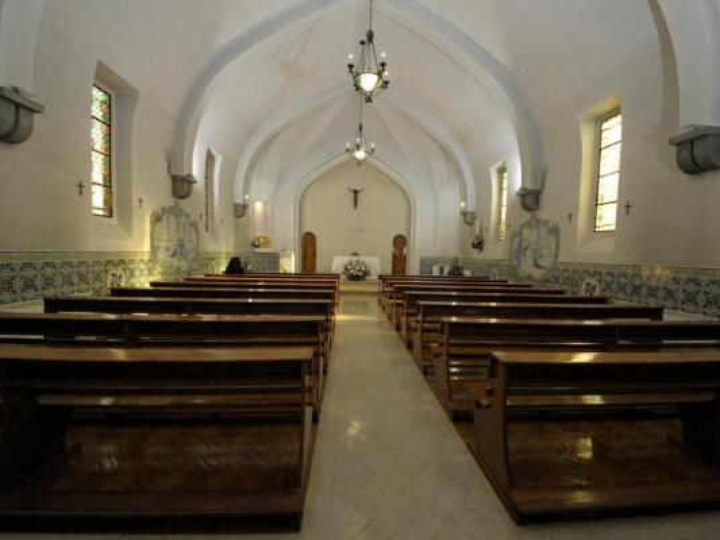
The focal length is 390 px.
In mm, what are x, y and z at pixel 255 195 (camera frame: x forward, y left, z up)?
(14218, 3772, 2720)

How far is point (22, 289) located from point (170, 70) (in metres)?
4.70

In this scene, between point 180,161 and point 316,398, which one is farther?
point 180,161

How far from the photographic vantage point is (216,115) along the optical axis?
927 centimetres

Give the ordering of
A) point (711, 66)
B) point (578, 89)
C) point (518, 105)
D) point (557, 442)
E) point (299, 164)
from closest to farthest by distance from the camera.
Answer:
1. point (557, 442)
2. point (711, 66)
3. point (578, 89)
4. point (518, 105)
5. point (299, 164)

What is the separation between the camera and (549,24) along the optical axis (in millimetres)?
6374

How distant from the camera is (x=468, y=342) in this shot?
3.20 m

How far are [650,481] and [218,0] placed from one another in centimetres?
833

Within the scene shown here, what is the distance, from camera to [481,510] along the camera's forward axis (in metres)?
1.96

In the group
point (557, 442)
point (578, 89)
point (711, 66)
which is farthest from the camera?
point (578, 89)

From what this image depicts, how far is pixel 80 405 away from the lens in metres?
2.15

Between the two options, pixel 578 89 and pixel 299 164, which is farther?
pixel 299 164

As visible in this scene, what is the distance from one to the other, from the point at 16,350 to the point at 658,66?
7006 millimetres

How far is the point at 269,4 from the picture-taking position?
729 cm

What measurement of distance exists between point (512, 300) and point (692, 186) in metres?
2.39

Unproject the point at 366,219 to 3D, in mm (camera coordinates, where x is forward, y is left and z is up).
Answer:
(16638, -293, 2160)

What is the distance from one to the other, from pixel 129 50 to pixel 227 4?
1.98m

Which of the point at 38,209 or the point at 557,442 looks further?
the point at 38,209

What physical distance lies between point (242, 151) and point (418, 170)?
689cm

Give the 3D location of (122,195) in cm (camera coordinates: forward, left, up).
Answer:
(635, 384, 121)

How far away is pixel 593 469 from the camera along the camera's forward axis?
7.62ft

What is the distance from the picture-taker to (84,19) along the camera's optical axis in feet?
16.4

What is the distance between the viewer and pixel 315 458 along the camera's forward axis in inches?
96.7
